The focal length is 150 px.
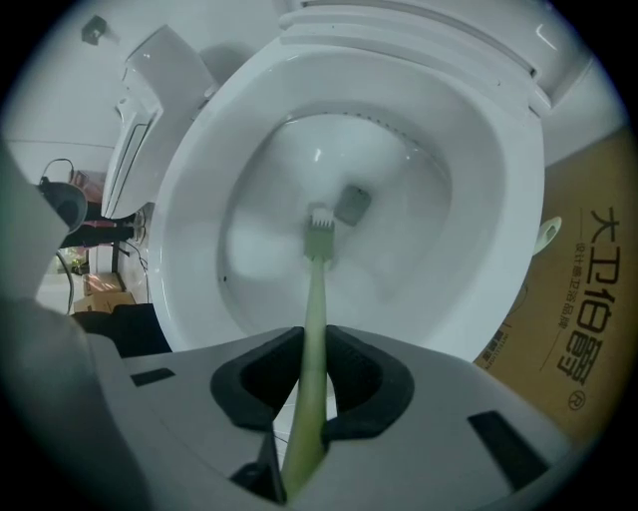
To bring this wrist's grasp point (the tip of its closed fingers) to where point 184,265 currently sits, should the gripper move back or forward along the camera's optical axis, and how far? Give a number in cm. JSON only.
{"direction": "forward", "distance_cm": 3.8}

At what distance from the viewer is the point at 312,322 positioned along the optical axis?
0.11 m

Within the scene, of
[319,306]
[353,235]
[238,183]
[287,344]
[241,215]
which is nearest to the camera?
[287,344]

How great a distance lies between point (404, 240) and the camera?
10.29 inches

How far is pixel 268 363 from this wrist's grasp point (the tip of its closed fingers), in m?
0.04

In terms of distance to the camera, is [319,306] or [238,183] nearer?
[319,306]

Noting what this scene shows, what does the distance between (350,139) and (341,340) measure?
0.976 ft

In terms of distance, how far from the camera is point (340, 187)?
12.69 inches

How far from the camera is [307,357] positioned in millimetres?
95

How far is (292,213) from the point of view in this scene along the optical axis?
11.53 inches

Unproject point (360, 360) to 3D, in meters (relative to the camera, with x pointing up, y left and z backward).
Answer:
(-0.056, -0.022, -0.066)

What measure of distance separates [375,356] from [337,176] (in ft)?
1.04

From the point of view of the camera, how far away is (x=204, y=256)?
17.0 centimetres

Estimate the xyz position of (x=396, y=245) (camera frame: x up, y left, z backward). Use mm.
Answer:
(14, -151, -273)

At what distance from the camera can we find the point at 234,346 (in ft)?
0.22

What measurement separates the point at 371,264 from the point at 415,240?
0.330 feet

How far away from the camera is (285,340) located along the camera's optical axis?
0.08 m

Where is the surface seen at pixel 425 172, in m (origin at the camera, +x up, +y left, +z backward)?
(0.127, -0.169, -0.192)

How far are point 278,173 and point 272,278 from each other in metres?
0.19

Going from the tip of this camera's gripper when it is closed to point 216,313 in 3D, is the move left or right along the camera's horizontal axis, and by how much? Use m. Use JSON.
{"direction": "left", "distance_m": 0.129}

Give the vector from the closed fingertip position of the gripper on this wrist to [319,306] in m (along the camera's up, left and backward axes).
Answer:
(0.006, -0.008, -0.020)

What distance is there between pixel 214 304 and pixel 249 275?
87 millimetres

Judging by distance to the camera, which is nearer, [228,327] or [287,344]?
[287,344]

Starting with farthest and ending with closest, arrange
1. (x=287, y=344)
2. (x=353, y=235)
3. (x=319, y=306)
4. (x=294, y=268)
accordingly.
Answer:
(x=353, y=235), (x=294, y=268), (x=319, y=306), (x=287, y=344)

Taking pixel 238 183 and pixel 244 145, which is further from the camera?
pixel 238 183

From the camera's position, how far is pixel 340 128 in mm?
218

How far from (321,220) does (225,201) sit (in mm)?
147
